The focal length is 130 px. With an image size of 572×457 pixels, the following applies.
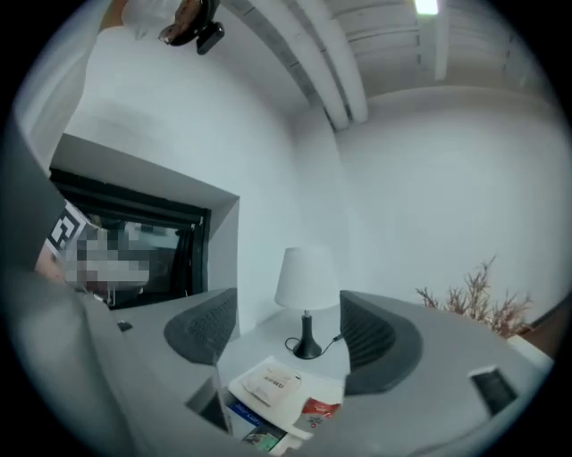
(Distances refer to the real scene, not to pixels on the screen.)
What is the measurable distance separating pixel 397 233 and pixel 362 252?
11.29 inches

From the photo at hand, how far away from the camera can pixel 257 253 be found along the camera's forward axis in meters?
0.630

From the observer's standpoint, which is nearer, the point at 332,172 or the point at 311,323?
the point at 311,323

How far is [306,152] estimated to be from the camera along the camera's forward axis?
112.4 centimetres

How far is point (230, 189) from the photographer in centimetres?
53.9

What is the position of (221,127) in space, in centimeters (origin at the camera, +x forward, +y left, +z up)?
(51.3, 31.5, 47.4)

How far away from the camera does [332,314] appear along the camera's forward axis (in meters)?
0.619

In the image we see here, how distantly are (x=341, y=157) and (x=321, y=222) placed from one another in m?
0.673

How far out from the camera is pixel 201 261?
636mm

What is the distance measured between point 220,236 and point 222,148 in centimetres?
41.5

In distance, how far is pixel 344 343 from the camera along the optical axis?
1.226ft

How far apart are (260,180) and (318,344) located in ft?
2.632

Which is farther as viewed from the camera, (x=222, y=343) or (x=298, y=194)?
(x=298, y=194)

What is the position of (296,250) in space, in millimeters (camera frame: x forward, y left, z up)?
(385, -25, -68)

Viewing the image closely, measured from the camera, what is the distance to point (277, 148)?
3.034 ft

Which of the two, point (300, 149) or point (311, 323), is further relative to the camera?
point (300, 149)

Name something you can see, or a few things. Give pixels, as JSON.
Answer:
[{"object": "white packet", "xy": [273, 386]}, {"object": "red packet", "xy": [317, 412]}]

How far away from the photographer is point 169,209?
1.701 ft
